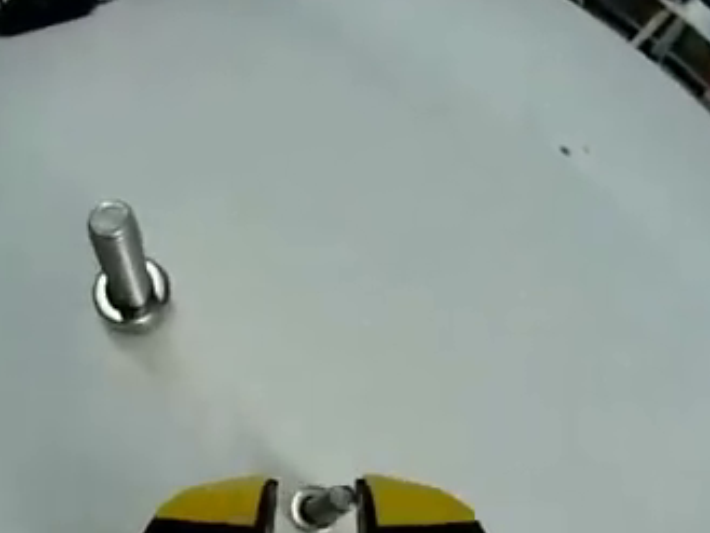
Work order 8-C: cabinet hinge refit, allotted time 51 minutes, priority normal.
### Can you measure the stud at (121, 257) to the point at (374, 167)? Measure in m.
0.177

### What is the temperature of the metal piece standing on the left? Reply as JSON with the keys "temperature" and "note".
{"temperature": null, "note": "The temperature can't be told from the photo."}

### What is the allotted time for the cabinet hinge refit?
The allotted time is 51 minutes.

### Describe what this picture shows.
Two silver metal pieces that look like bolts stand upright on a pale surface, one on the left and one between the black-and-yellow tips of a gripper at the bottom.

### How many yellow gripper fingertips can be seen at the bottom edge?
There are two yellow fingertips.

